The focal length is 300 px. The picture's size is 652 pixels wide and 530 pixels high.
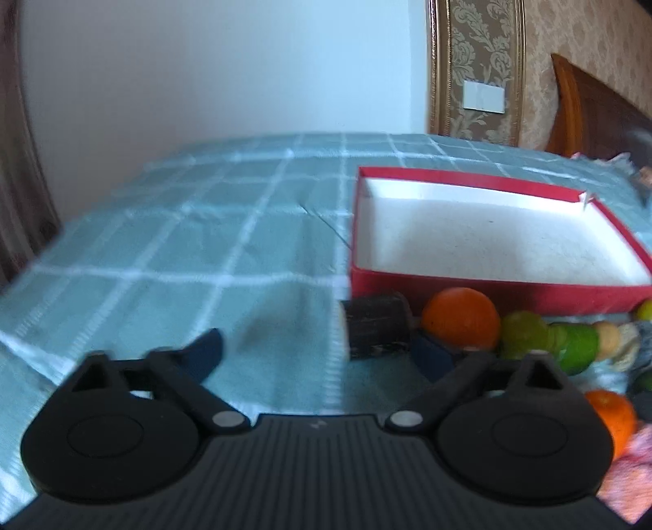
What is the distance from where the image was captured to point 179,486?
0.04 m

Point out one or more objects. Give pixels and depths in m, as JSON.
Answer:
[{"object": "teal checked cloth", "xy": [203, 252], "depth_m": 0.255}, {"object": "orange", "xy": [460, 319], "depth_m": 0.132}, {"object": "red box", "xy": [488, 285], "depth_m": 0.157}]

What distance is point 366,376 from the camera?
152 mm

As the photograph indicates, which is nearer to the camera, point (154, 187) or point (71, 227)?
point (71, 227)

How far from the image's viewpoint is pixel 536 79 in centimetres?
77.8

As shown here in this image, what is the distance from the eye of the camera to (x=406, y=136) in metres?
0.58

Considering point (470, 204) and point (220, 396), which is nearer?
point (220, 396)

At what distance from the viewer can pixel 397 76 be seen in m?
0.77

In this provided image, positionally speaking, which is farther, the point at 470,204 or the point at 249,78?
the point at 249,78

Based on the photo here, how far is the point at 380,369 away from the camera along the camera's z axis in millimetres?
154

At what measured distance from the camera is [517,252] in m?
0.23

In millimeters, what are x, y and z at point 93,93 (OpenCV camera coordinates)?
(-660, -483, 612)

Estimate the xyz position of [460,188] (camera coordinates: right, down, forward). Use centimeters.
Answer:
(16.1, -7.8, 30.9)

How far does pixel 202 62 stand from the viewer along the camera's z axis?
0.66m

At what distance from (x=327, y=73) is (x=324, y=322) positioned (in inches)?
31.13

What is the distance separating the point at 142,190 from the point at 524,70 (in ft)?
3.82

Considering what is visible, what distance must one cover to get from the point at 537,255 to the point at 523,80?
3.090ft

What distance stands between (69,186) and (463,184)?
108.2 cm
